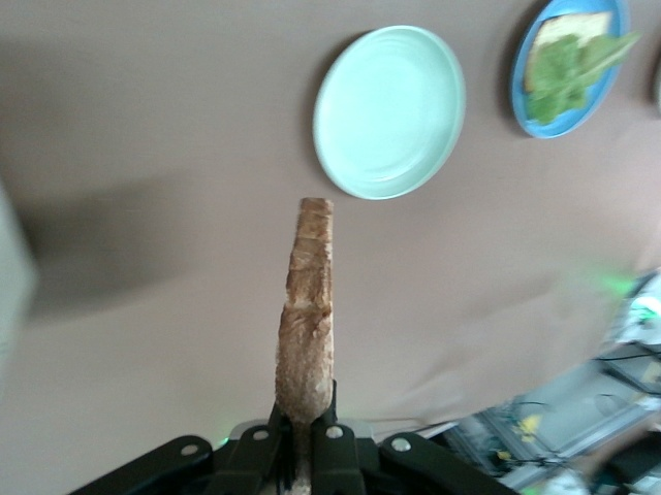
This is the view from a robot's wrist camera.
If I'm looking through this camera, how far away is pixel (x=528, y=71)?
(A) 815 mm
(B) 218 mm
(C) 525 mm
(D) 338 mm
C

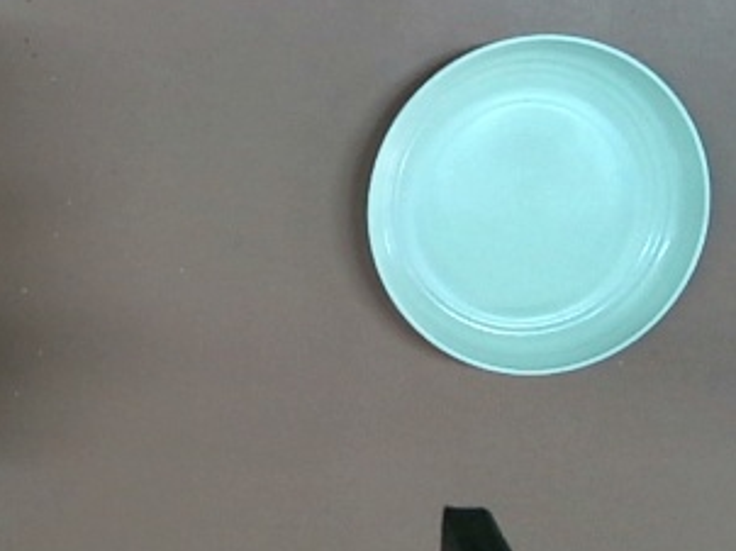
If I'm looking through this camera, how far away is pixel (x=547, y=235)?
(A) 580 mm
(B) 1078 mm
A

